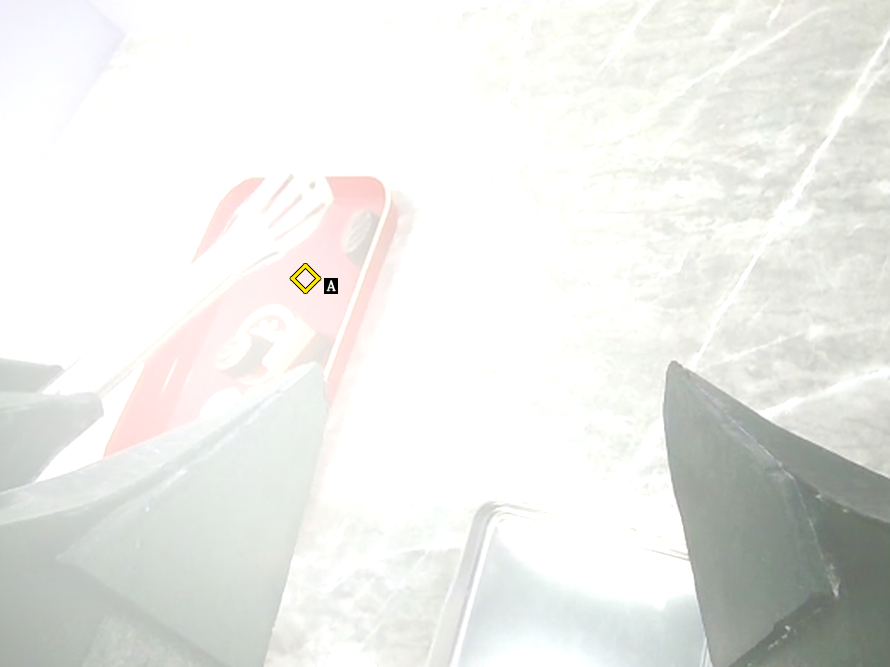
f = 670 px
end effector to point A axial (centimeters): 22.1
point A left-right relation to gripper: left
